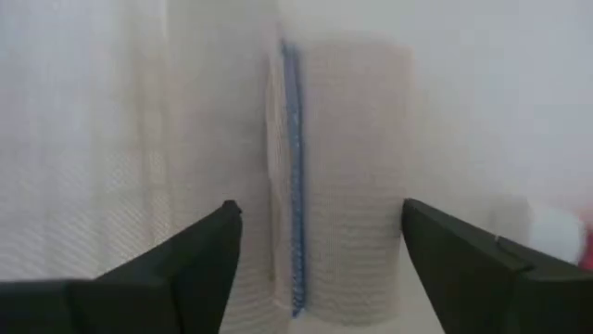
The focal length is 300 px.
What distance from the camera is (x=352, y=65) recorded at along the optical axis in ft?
0.367

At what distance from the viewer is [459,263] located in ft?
0.246

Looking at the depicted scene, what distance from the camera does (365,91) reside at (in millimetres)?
112

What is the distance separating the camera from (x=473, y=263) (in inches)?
2.76

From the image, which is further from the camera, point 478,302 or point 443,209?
point 443,209

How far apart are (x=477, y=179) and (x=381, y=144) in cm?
6.0

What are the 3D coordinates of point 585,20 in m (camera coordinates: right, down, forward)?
(0.125, -0.062, 0.128)

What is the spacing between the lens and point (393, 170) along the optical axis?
116 millimetres

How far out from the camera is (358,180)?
113mm

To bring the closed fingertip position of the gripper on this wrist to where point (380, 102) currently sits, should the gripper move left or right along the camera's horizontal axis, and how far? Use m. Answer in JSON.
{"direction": "right", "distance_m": 0.022}

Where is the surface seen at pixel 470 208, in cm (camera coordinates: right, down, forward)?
(8.2, 2.0, 13.9)

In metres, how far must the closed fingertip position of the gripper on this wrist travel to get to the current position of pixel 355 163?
0.023

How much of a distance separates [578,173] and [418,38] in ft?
0.304

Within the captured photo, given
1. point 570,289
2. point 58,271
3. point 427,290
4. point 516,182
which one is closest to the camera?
point 570,289

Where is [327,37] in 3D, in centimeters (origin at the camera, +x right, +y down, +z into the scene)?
(1.6, -6.4, 15.0)

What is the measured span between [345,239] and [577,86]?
123 mm

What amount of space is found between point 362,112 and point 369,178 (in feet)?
0.082

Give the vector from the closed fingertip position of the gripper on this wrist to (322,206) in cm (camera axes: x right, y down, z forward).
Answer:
(0.0, -0.3, 0.7)

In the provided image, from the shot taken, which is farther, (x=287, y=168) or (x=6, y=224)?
(x=6, y=224)

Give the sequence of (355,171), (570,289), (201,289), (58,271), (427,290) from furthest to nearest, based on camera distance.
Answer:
1. (58,271)
2. (355,171)
3. (427,290)
4. (201,289)
5. (570,289)

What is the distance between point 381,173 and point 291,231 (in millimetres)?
43

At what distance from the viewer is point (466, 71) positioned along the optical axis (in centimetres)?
13.8

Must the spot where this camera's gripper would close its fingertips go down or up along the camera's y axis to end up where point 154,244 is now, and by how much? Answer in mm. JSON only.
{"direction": "down", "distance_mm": 27}

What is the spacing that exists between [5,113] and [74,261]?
98mm

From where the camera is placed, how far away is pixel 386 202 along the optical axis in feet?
0.375

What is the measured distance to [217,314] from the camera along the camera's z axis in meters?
0.081
